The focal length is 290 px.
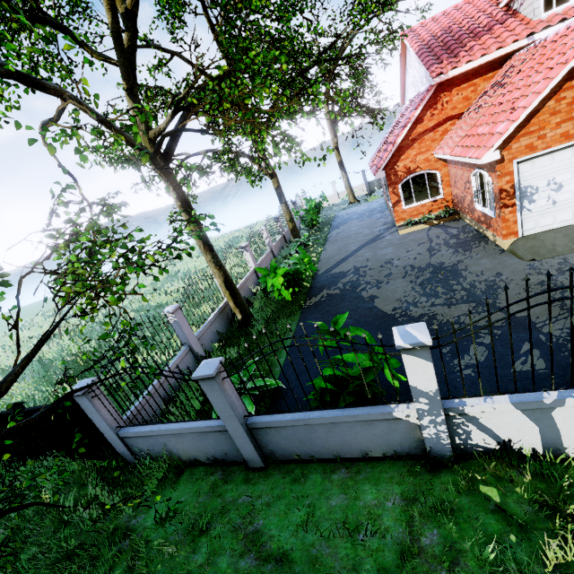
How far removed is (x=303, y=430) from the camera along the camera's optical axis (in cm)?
504

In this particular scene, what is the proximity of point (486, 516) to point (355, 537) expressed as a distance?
1.71 meters

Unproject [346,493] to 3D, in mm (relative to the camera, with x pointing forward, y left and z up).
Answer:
(4516, -938, -3253)

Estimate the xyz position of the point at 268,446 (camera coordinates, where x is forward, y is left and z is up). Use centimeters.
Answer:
(545, 35, -302)

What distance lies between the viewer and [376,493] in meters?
4.36

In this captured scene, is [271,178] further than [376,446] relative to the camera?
Yes

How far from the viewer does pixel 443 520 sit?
377 centimetres

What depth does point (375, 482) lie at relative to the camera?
14.8 ft

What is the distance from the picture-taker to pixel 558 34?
354 inches

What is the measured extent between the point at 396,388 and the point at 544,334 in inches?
165

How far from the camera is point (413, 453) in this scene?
15.4ft

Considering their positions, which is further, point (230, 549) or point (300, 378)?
point (300, 378)

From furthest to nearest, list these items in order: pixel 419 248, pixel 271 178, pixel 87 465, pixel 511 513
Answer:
pixel 271 178 → pixel 419 248 → pixel 87 465 → pixel 511 513

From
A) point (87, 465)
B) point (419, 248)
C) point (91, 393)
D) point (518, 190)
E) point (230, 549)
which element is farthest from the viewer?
point (419, 248)

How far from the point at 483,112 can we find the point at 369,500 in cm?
1344

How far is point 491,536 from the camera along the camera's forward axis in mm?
3465

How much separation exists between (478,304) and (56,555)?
424 inches

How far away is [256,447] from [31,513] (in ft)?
18.2

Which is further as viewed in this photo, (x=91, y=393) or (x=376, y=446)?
(x=91, y=393)

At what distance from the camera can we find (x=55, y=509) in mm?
6309

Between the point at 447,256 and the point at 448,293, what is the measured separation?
114 inches

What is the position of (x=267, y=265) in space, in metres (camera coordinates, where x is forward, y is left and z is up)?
(16.91, 1.14, 1.24)

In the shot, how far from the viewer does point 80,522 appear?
5566 mm
